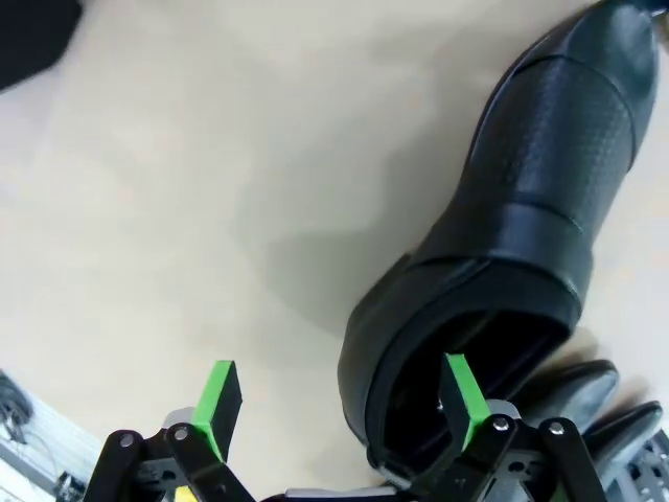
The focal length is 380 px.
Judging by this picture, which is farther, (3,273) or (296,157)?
(3,273)

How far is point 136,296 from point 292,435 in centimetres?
17.1

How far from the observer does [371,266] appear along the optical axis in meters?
0.218

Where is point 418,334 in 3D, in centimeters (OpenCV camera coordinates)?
(3.1, 2.7, 13.3)

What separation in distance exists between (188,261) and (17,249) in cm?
17.1

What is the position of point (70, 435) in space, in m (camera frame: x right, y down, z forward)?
(-0.551, 0.373, 0.601)

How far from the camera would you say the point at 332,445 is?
300 mm

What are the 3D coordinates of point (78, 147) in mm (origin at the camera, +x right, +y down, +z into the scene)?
(-160, -70, 195)

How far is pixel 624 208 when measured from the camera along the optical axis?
0.605ft

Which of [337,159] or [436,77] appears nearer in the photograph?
[436,77]

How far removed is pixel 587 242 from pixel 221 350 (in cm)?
23.5

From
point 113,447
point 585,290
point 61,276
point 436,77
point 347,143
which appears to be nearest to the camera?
point 113,447

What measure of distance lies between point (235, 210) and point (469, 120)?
136 mm

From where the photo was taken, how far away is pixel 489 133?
152mm

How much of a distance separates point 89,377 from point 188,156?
0.244 m

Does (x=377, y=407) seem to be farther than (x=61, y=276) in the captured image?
No

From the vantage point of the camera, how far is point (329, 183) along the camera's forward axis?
0.647ft

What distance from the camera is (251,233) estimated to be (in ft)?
0.704

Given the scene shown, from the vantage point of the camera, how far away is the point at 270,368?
0.860 feet

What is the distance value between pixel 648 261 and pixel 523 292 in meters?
0.184

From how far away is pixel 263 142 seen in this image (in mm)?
189

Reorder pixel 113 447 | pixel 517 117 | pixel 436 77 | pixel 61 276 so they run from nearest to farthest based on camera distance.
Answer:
pixel 113 447 < pixel 517 117 < pixel 436 77 < pixel 61 276

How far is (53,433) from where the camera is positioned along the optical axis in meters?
0.612
